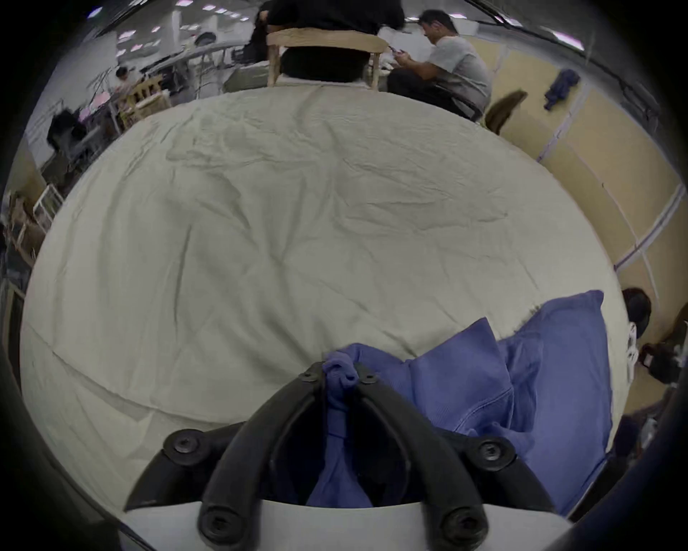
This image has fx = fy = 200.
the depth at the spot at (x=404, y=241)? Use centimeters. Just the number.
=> 16.2
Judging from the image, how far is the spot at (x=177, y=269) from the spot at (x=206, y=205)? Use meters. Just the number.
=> 0.068
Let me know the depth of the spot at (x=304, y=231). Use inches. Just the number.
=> 6.0
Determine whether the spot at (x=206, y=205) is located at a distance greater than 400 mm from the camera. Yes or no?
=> No.
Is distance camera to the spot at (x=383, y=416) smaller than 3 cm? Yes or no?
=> No.
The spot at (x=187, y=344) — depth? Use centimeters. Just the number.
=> 9.8
